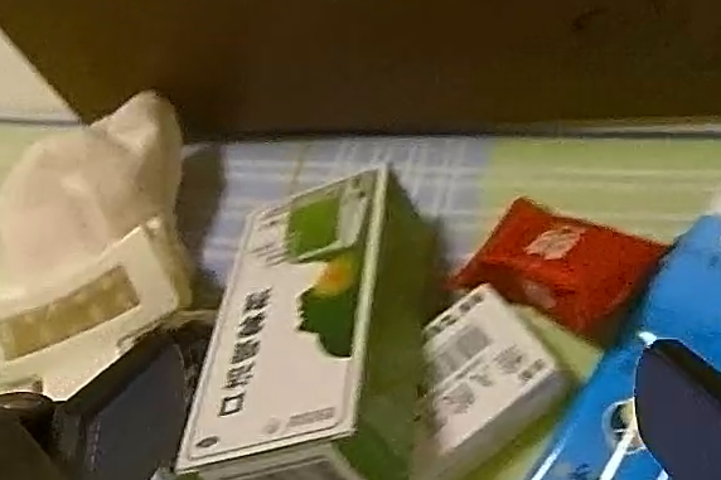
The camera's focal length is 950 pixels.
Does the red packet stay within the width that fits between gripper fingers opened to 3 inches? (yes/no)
Yes
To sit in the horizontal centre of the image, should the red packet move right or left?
left
